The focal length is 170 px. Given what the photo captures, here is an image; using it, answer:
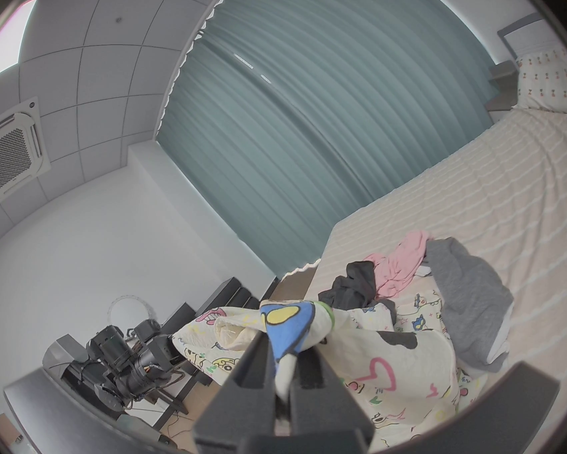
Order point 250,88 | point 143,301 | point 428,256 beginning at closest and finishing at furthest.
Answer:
point 428,256 < point 250,88 < point 143,301

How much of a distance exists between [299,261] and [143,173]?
8.008ft

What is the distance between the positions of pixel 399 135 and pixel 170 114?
103.08 inches

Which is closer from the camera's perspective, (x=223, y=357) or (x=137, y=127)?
(x=223, y=357)

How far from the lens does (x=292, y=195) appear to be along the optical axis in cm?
175.1

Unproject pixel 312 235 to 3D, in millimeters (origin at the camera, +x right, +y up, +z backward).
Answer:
(326, -92, -1902)

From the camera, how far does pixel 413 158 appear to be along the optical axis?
1.127m

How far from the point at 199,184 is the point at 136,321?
6.123 ft

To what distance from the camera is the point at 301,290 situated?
6.014 ft

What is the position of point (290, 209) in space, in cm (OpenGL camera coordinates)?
(7.9, 18.5, -184.8)

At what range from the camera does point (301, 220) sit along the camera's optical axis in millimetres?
1868

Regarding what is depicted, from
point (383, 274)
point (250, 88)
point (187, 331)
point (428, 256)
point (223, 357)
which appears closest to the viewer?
point (223, 357)

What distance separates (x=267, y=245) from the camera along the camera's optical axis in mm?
2231

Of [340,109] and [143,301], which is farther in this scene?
[143,301]

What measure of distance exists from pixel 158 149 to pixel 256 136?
1.696m

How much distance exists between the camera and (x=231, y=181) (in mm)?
1962

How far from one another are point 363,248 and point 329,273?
0.216 m

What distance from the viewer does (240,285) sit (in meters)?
2.080

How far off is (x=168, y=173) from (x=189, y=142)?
1.793 ft

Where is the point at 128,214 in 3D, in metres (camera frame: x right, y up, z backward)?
(-2.039, 0.174, -1.783)

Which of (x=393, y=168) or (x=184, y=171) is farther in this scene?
(x=184, y=171)

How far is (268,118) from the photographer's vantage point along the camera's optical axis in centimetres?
143.2

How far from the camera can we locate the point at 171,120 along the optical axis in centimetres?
184.2
